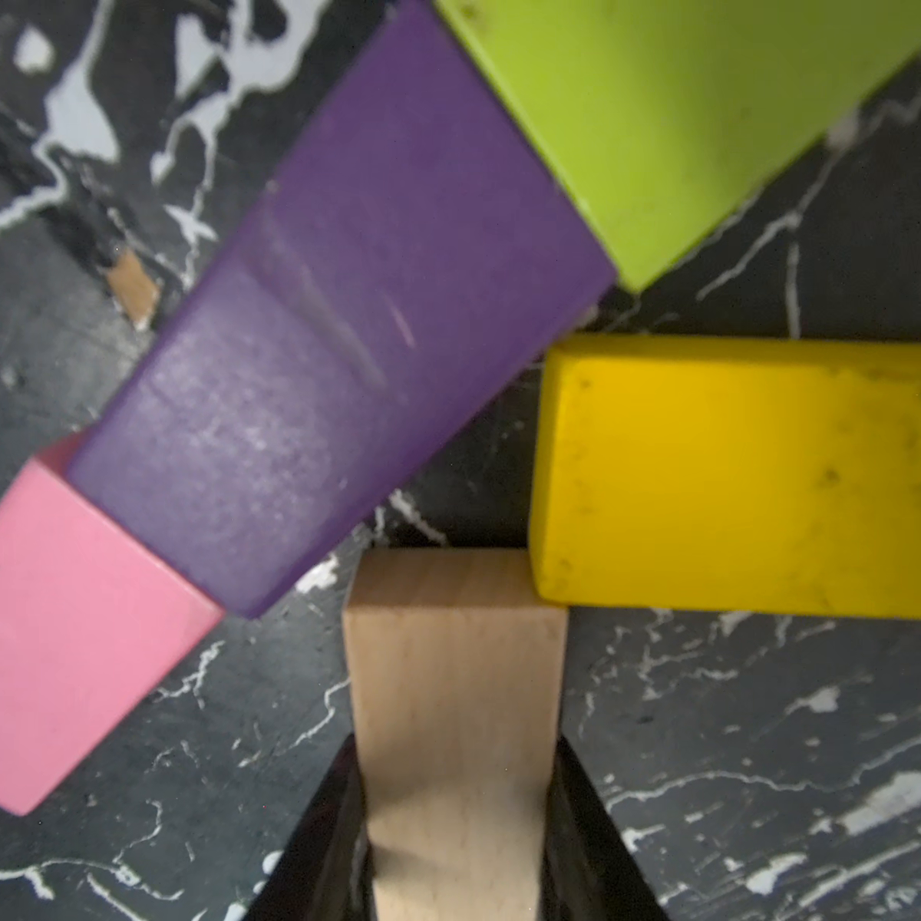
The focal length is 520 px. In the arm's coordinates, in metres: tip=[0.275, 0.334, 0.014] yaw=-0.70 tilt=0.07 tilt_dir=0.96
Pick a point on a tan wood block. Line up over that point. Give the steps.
Tan wood block: pixel (457, 677)
Where the gripper would land: (465, 760)
Offset right in the picture: about -0.002 m
Offset up in the picture: about 0.031 m
Picture right, in the arm's axes = (cos(yaw), sin(yaw)) = (cos(-0.70), sin(-0.70)) = (0.765, -0.644)
Picture up, in the arm's axes = (-sin(yaw), cos(yaw)) = (0.644, 0.765)
Move = offset right * picture right + offset up * picture up = -0.002 * (0.765, -0.644) + 0.031 * (0.644, 0.765) = (0.018, 0.025) m
Target = tip + move = (0.275, 0.334) + (0.018, 0.025) = (0.293, 0.359) m
Distance to move = sqrt(0.018^2 + 0.025^2) = 0.031 m
Lined up already (within 0.02 m)? 0.031 >= 0.02, so no
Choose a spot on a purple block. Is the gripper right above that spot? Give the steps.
Purple block: pixel (354, 358)
Where the gripper would land: (465, 760)
Offset right in the picture: about -0.012 m
Offset up in the picture: about 0.072 m
Picture right, in the arm's axes = (cos(yaw), sin(yaw)) = (cos(-0.70), sin(-0.70)) = (0.765, -0.644)
Picture up, in the arm's axes = (-sin(yaw), cos(yaw)) = (0.644, 0.765)
Move = offset right * picture right + offset up * picture up = -0.012 * (0.765, -0.644) + 0.072 * (0.644, 0.765) = (0.037, 0.063) m
Target = tip + move = (0.275, 0.334) + (0.037, 0.063) = (0.312, 0.397) m
Distance to move = sqrt(0.037^2 + 0.063^2) = 0.073 m
Lined up (within 0.02 m)? 0.073 >= 0.02, so no
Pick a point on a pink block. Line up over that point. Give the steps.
Pink block: pixel (39, 631)
Where the gripper would land: (465, 760)
Offset right in the picture: about -0.059 m
Offset up in the picture: about 0.037 m
Picture right, in the arm's axes = (cos(yaw), sin(yaw)) = (cos(-0.70), sin(-0.70)) = (0.765, -0.644)
Picture up, in the arm's axes = (-sin(yaw), cos(yaw)) = (0.644, 0.765)
Move = offset right * picture right + offset up * picture up = -0.059 * (0.765, -0.644) + 0.037 * (0.644, 0.765) = (-0.021, 0.066) m
Target = tip + move = (0.275, 0.334) + (-0.021, 0.066) = (0.254, 0.400) m
Distance to move = sqrt((-0.021)^2 + 0.066^2) = 0.069 m
Lined up already (within 0.02 m)? 0.069 >= 0.02, so no
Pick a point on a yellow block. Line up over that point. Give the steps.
Yellow block: pixel (864, 477)
Where the gripper would land: (465, 760)
Offset right in the picture: about 0.044 m
Offset up in the picture: about 0.061 m
Picture right, in the arm's axes = (cos(yaw), sin(yaw)) = (cos(-0.70), sin(-0.70)) = (0.765, -0.644)
Picture up, in the arm's axes = (-sin(yaw), cos(yaw)) = (0.644, 0.765)
Move = offset right * picture right + offset up * picture up = 0.044 * (0.765, -0.644) + 0.061 * (0.644, 0.765) = (0.073, 0.018) m
Target = tip + move = (0.275, 0.334) + (0.073, 0.018) = (0.348, 0.352) m
Distance to move = sqrt(0.073^2 + 0.018^2) = 0.075 m
Lined up already (within 0.02 m)? 0.075 >= 0.02, so no
